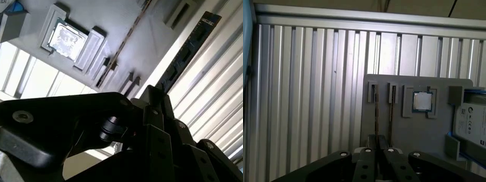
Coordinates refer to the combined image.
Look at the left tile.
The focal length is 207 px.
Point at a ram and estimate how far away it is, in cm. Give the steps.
Location: (189, 48)
Endpoints: (161, 89), (213, 14)
Size in the image = √((213 - 161)² + (89 - 14)²) = 91 px
Actual size ≈ 6.2 cm
Distance = focal length × actual size / size in the image = 207 × 6.2 / 91 = 14.1 cm
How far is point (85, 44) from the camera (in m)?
0.240
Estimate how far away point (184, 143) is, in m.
0.105
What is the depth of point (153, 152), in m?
0.081
